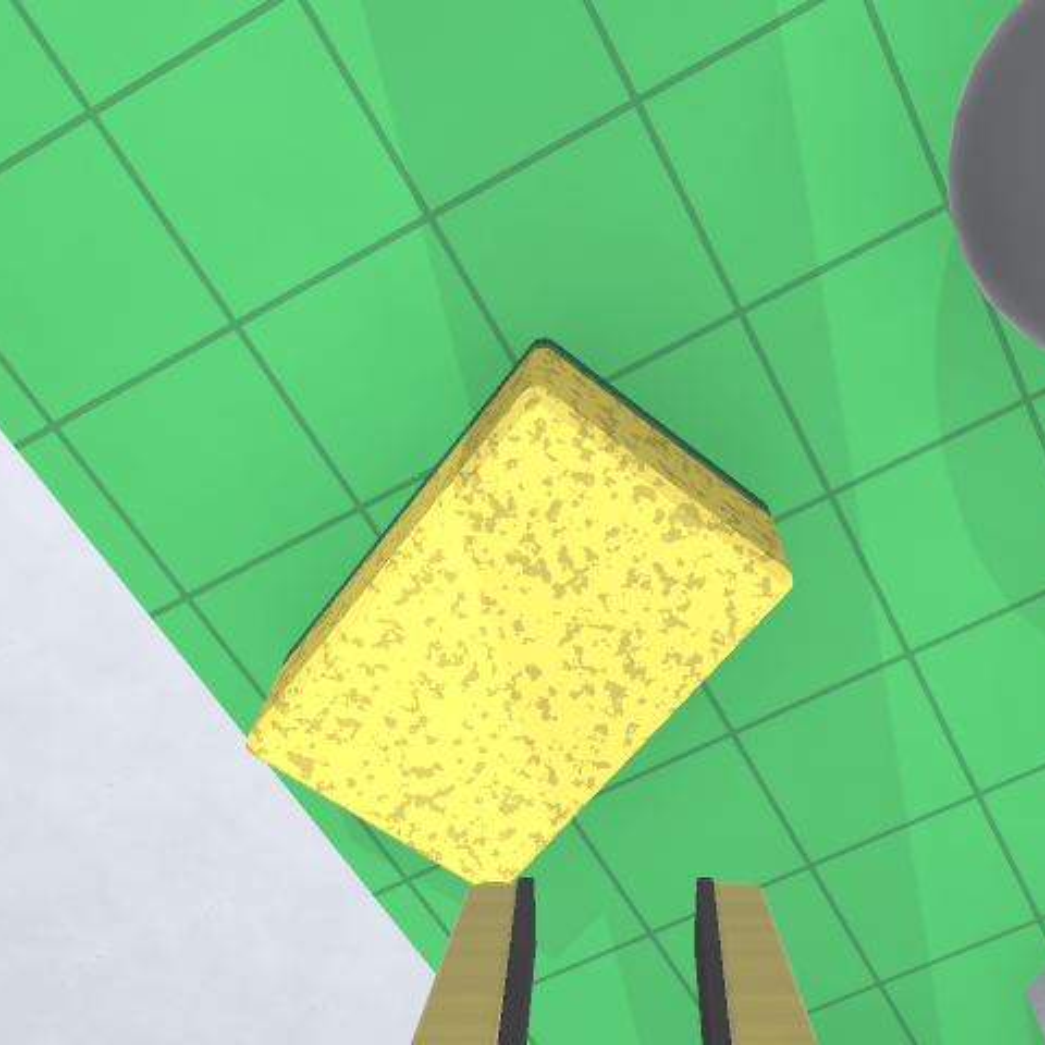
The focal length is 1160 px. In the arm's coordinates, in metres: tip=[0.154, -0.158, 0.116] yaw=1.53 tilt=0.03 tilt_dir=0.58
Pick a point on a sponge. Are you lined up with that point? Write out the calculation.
Sponge: at (523, 623)
Where the gripper would land: (608, 568)
Gap right in the image: about -0.015 m
Gap up in the image: about -0.011 m
Image right, in the arm's axes = (cos(yaw), sin(yaw)) = (cos(1.53), sin(1.53)) = (0.041, 0.999)
Image up, in the arm's axes = (-sin(yaw), cos(yaw)) = (-0.999, 0.041)
Move = gap right * image right + gap up * image up = -0.015 * (0.041, 0.999) + (-0.011) * (-0.999, 0.041) = (0.010, -0.015) m
Goal = tip + move = (0.154, -0.158) + (0.010, -0.015) = (0.164, -0.173) m
Length of the move = sqrt(0.010^2 + (-0.015)^2) = 0.018 m
Lined up (within 0.02 m)? 0.018 < 0.02, so yes
